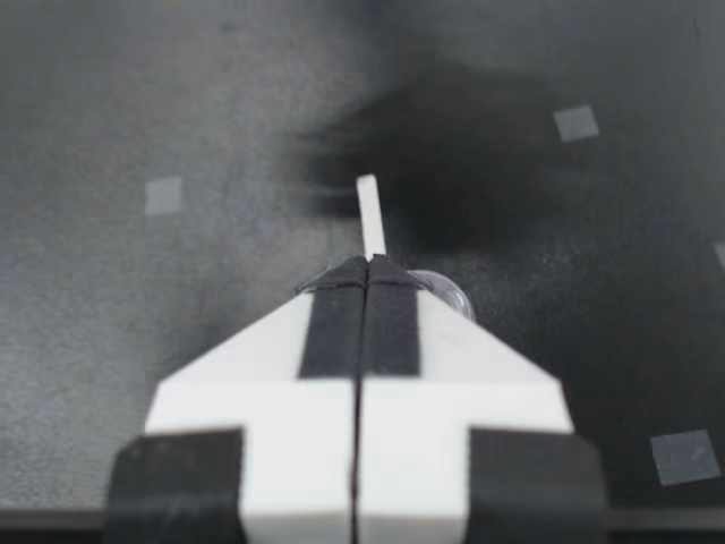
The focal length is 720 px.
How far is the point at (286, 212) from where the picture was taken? Looking through the camera, the point at (286, 212) is about 36.1 cm away.
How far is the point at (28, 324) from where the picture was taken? Looking through the camera, the point at (28, 324) is about 35.1 cm away.
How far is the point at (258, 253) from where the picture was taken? Looking through the camera, the point at (258, 253) is about 35.2 cm away.
